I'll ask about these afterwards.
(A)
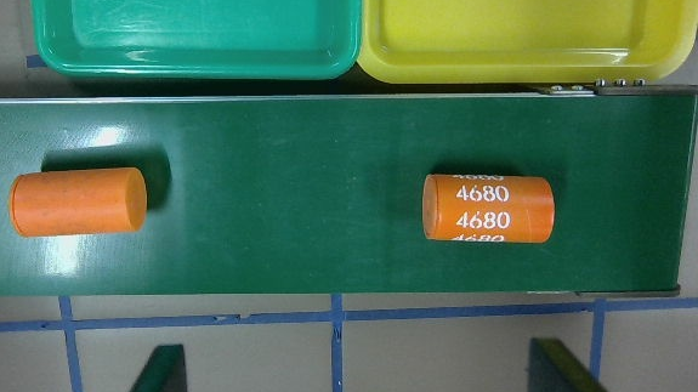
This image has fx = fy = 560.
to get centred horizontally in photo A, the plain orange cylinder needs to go right.
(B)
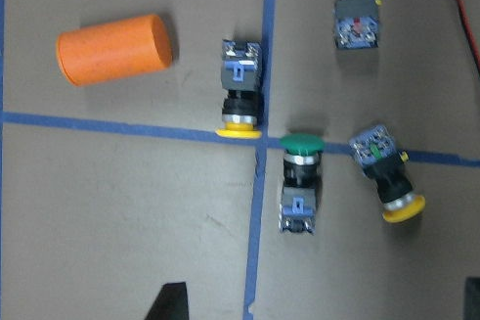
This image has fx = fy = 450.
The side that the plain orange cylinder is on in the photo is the left.
